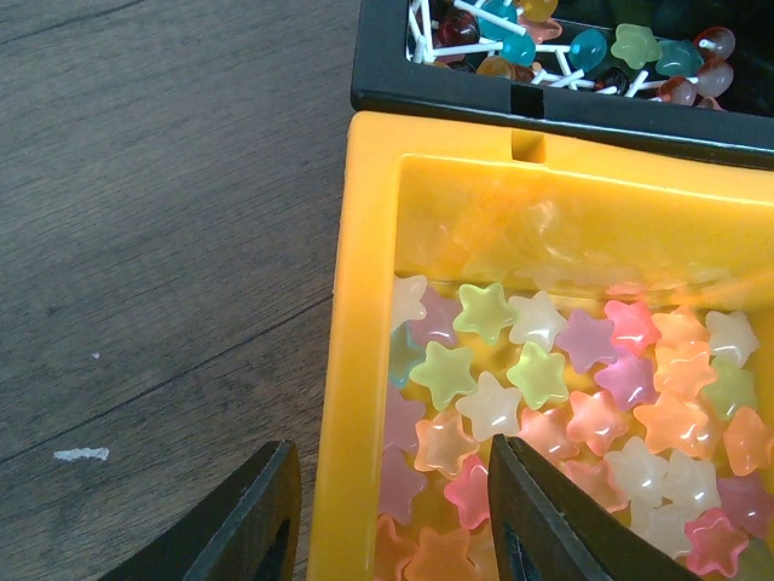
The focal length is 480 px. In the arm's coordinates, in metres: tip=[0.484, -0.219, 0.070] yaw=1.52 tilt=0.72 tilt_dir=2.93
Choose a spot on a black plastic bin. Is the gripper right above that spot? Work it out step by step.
Black plastic bin: at (734, 136)
Where the gripper would land: (372, 454)
Offset right in the picture: about 0.071 m
Offset up in the picture: about 0.067 m
Picture right, in the arm's axes = (cos(yaw), sin(yaw)) = (cos(1.52), sin(1.52)) = (0.051, 0.999)
Picture up, in the arm's axes = (-sin(yaw), cos(yaw)) = (-0.999, 0.051)
Move = offset right * picture right + offset up * picture up = 0.071 * (0.051, 0.999) + 0.067 * (-0.999, 0.051) = (-0.063, 0.074) m
New position = tip + move = (0.484, -0.219) + (-0.063, 0.074) = (0.421, -0.145) m
Length of the move = sqrt((-0.063)^2 + 0.074^2) = 0.097 m
Lined up (within 0.02 m)? 0.097 >= 0.02, so no
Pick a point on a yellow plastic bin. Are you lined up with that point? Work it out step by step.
Yellow plastic bin: at (455, 202)
Where the gripper would land: (372, 454)
Offset right in the picture: about 0.013 m
Offset up in the picture: about 0.057 m
Picture right, in the arm's axes = (cos(yaw), sin(yaw)) = (cos(1.52), sin(1.52)) = (0.051, 0.999)
Picture up, in the arm's axes = (-sin(yaw), cos(yaw)) = (-0.999, 0.051)
Move = offset right * picture right + offset up * picture up = 0.013 * (0.051, 0.999) + 0.057 * (-0.999, 0.051) = (-0.056, 0.016) m
New position = tip + move = (0.484, -0.219) + (-0.056, 0.016) = (0.428, -0.203) m
Length of the move = sqrt((-0.056)^2 + 0.016^2) = 0.058 m
Lined up (within 0.02 m)? 0.058 >= 0.02, so no
